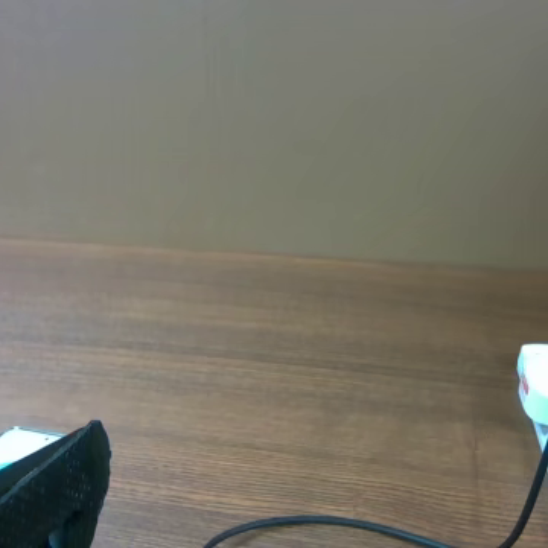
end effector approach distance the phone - 17 centimeters
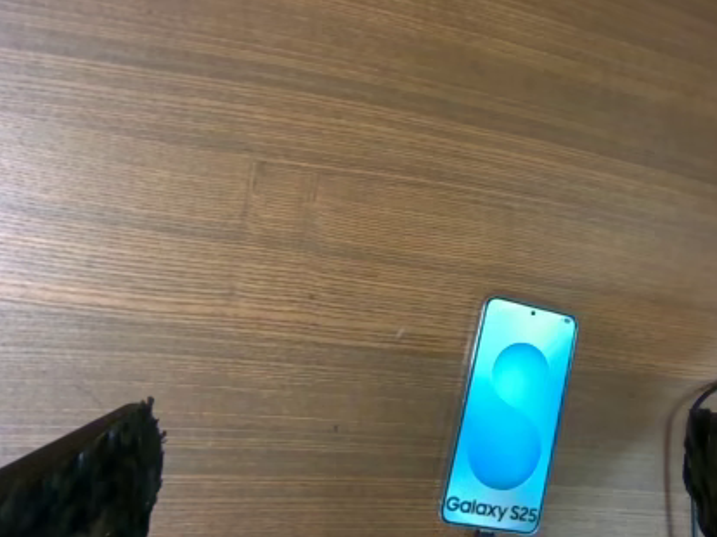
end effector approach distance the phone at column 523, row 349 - 23 centimeters
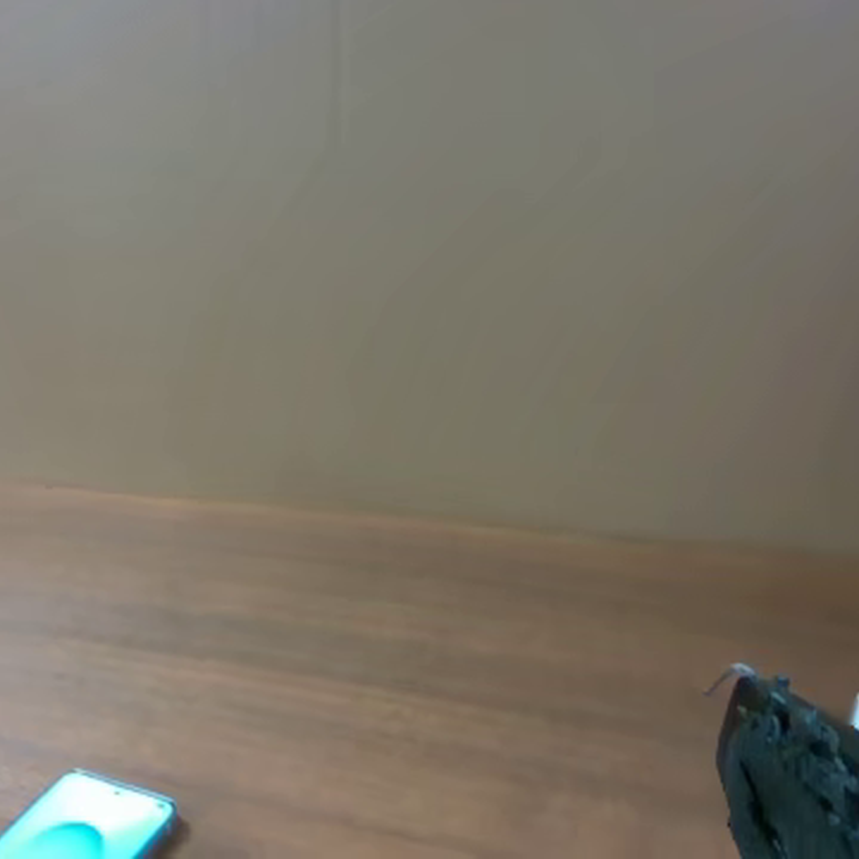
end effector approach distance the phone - 17 centimeters
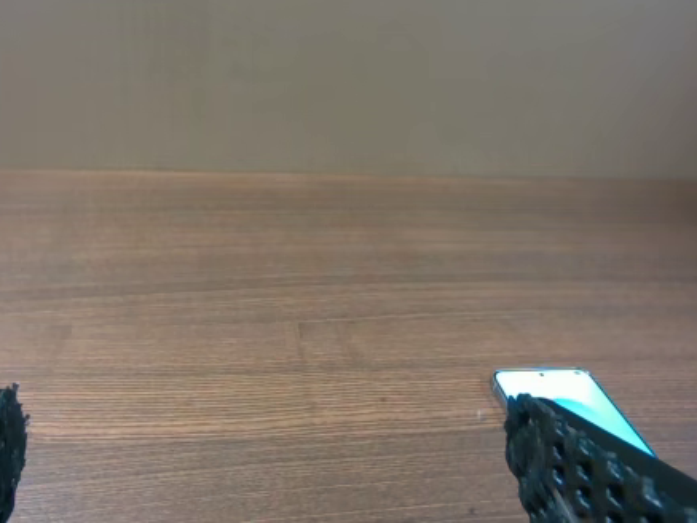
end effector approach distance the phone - 19 centimeters
